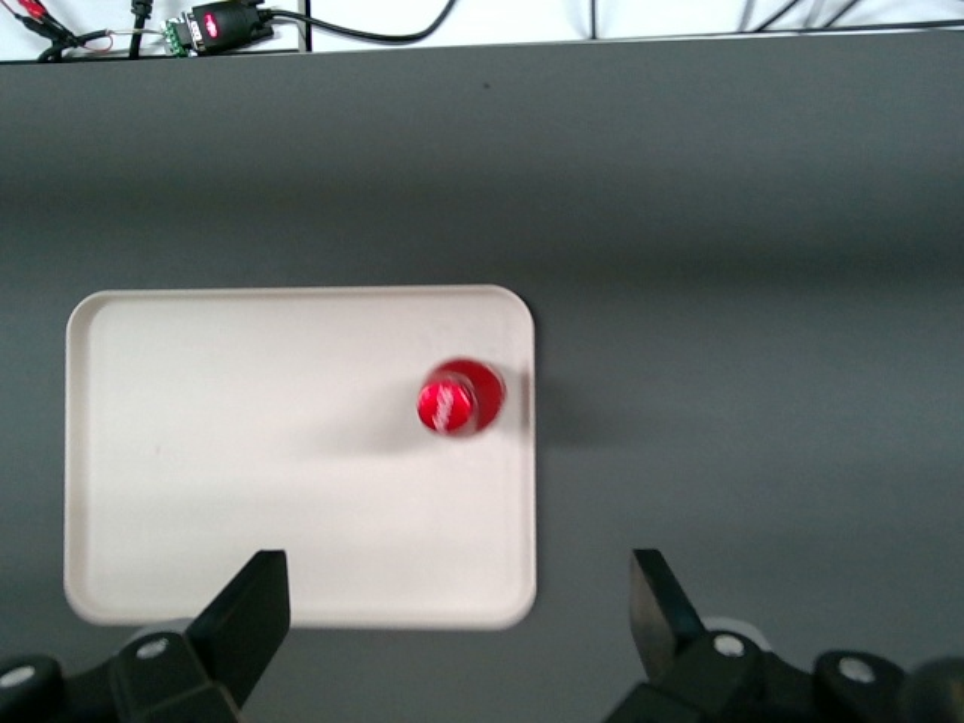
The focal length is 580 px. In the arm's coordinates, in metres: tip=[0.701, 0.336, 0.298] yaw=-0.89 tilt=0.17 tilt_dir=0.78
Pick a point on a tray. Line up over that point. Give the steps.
Tray: at (273, 452)
Where the gripper would land: (487, 444)
Offset right in the image ≈ -0.172 m
Offset up in the image ≈ -0.004 m
Image right, in the arm's axes = (cos(yaw), sin(yaw)) = (cos(-0.89), sin(-0.89)) = (0.629, -0.777)
Image up, in the arm's axes = (-sin(yaw), cos(yaw)) = (0.777, 0.629)
Move = offset right * image right + offset up * image up = -0.172 * (0.629, -0.777) + (-0.004) * (0.777, 0.629) = (-0.111, 0.131) m
New position = tip + move = (0.701, 0.336) + (-0.111, 0.131) = (0.590, 0.467) m
Length of the move = sqrt((-0.111)^2 + 0.131^2) = 0.172 m
Lined up to begin with (within 0.02 m)? 0.172 >= 0.02, so no
